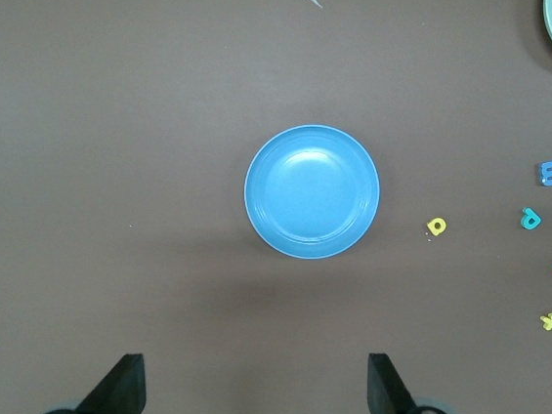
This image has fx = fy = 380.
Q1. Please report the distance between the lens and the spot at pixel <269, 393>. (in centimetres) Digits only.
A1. 62.7

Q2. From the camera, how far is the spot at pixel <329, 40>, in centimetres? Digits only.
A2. 54.7

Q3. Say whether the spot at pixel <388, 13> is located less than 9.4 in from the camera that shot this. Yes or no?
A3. No.

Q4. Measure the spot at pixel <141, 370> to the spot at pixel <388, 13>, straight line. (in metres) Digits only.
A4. 0.563

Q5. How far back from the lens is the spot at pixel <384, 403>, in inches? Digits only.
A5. 4.8

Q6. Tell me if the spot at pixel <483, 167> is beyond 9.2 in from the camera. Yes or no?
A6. Yes.

